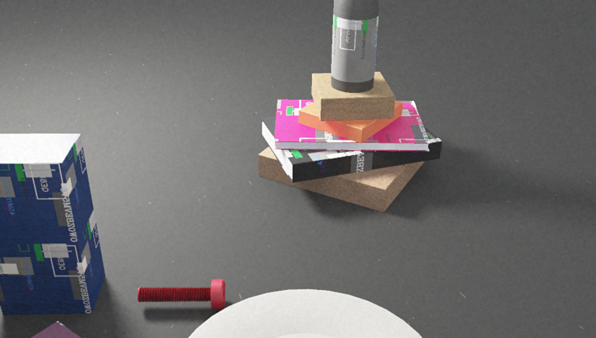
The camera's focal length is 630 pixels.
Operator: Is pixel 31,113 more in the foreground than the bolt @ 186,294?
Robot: No
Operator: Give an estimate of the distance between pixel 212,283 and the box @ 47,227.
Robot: 171 millimeters
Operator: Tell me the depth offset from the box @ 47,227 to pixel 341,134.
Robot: 246 millimeters
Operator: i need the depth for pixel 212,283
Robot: 653 millimeters
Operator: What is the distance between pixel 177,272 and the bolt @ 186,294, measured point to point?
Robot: 66 millimeters
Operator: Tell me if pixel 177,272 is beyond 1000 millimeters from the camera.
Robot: No
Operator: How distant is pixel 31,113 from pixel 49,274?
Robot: 544 millimeters
